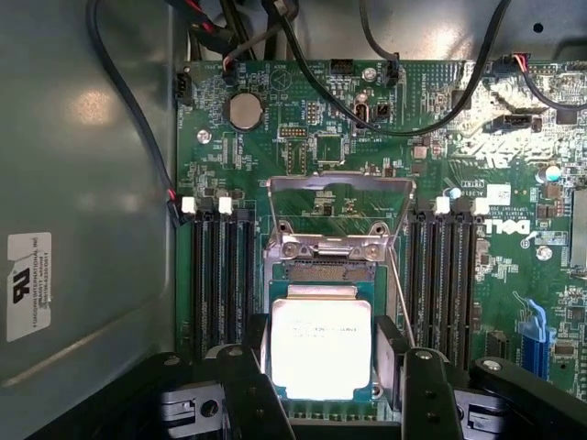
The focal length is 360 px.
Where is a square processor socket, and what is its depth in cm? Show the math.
Location: (321, 330)
Opposite edges: (321, 286), (321, 400)
Size in pixels = 400 - 286 = 114 px
Actual size ≈ 4.3 cm
Depth = focal length × actual size / size in pixels = 360 × 4.3 / 114 = 13.6 cm
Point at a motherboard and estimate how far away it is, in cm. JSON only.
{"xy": [475, 202], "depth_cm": 18.7}
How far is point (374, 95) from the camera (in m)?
0.205
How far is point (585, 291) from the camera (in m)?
0.203
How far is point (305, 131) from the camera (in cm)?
20.8
